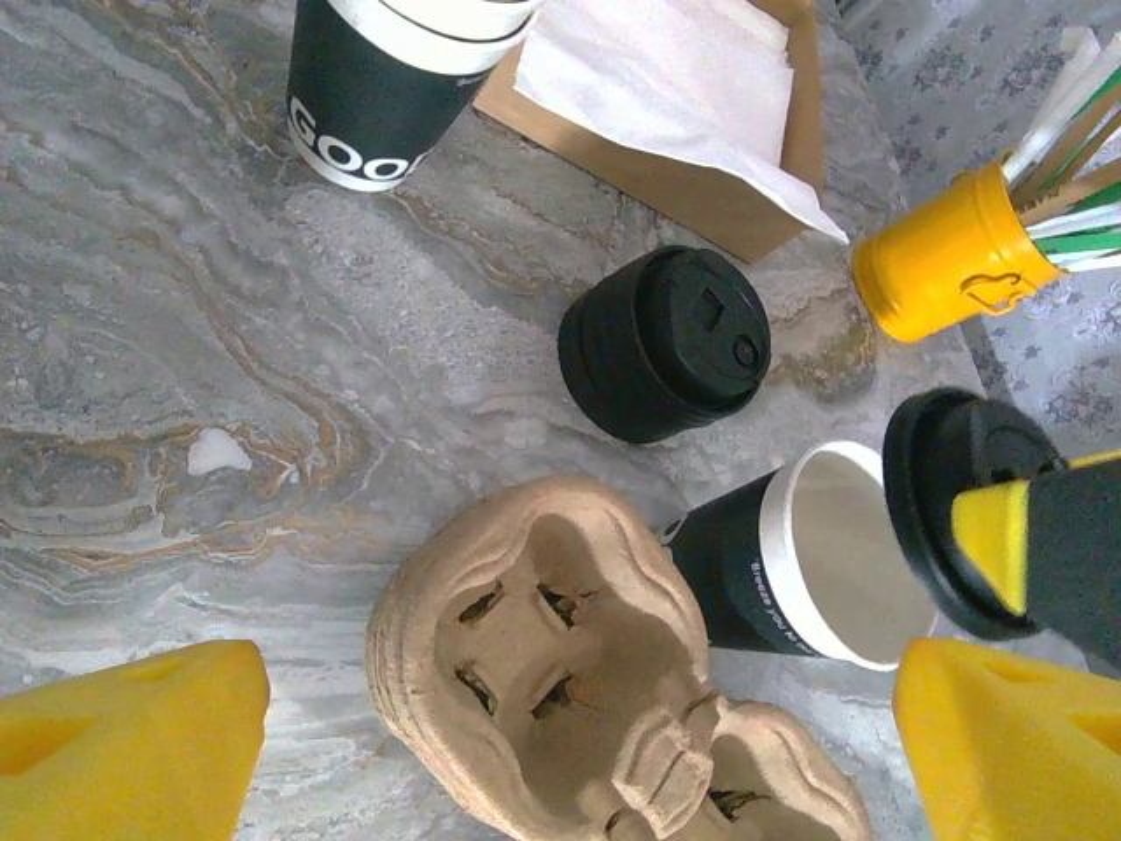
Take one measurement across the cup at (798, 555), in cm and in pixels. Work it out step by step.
Real size ~ 7.2 cm
Opposite edges: (762, 477), (846, 659)
Size in the image = sqrt((846 - 762)**2 + (659 - 477)**2) = 200 px
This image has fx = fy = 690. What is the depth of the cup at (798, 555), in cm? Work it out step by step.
Distance from the camera = focal length * real size / size in the image = 690 * 7.2 / 200 = 24.8 cm
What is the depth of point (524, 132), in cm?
38.5
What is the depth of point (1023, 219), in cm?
42.8
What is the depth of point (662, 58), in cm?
43.6
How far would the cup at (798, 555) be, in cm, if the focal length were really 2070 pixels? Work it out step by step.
Distance from the camera = focal length * real size / size in the image = 2070 * 7.2 / 200 = 74.5 cm
